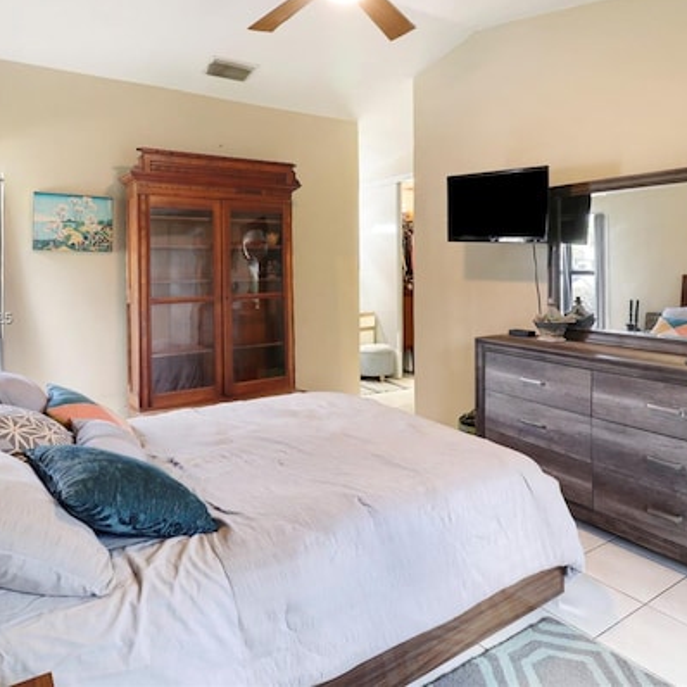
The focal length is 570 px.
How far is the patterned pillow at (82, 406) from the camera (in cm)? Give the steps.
Edges: (46, 397), (131, 431)
Actual size ≈ 36.2 cm
Size in pixels = √((131 - 46)² + (431 - 397)²) = 92 px
Distance from the camera = focal length × actual size / size in pixels = 570 × 36.2 / 92 = 224.3 cm
